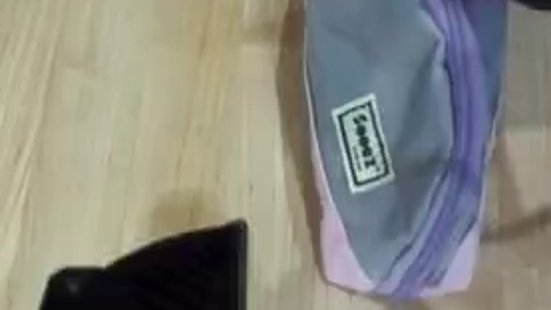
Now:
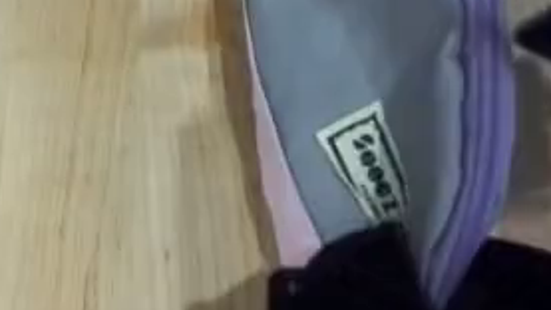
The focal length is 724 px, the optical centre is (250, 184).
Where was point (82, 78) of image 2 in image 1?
[199, 60]
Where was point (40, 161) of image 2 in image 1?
[167, 115]
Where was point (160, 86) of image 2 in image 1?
[254, 70]
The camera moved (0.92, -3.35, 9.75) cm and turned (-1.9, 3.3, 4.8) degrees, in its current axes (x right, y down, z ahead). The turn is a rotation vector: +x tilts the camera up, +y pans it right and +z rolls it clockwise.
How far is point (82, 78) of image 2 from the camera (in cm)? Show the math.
Same point in image 1: (199, 60)
Lens distortion: small
With the camera's turn undone = (199, 60) rotated by (1.9, -3.3, -4.8) degrees = (145, 41)
Disparity in x = 145 - 82 = 63 px
Pixels from centre = 145 - 250 = -105 px
Depth = (focal length · move right - pixels from centre · move ahead) / disparity = (724 · 0.92 - (-105) · 9.75) / 63 = (666.08 - (-1023.75)) / 63 = 1689.83 / 63 = 26.8 cm
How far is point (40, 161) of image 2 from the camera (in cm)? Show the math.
Same point in image 1: (167, 115)
Lens distortion: small
With the camera's turn undone = (167, 115) rotated by (1.9, -3.3, -4.8) degrees = (118, 99)
Disparity in x = 118 - 40 = 78 px
Pixels from centre = 118 - 250 = -132 px
Depth = (focal length · move right - pixels from centre · move ahead) / disparity = (724 · 0.92 - (-132) · 9.75) / 78 = (666.08 - (-1287)) / 78 = 1953.08 / 78 = 25.0 cm
